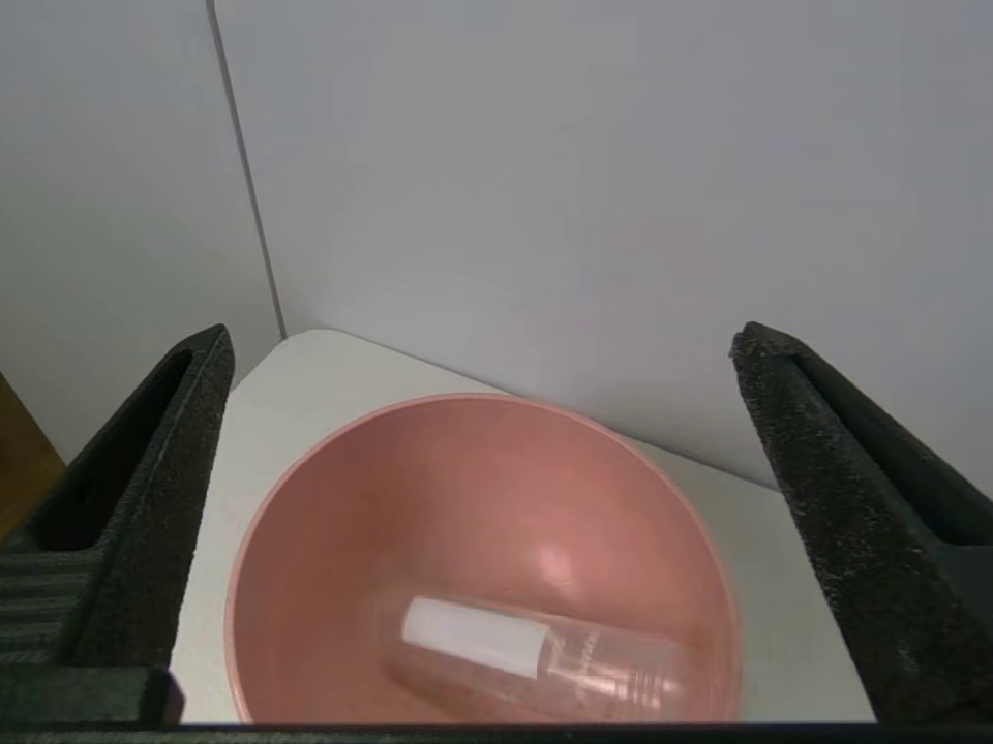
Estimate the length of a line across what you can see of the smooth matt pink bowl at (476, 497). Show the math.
True span ≈ 14.9 cm
Edge pixels: (238, 559), (718, 559)
Span in the image = 718 − 238 = 480 px
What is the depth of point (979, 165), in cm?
19.3
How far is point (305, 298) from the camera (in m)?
0.382
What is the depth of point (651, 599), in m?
0.227
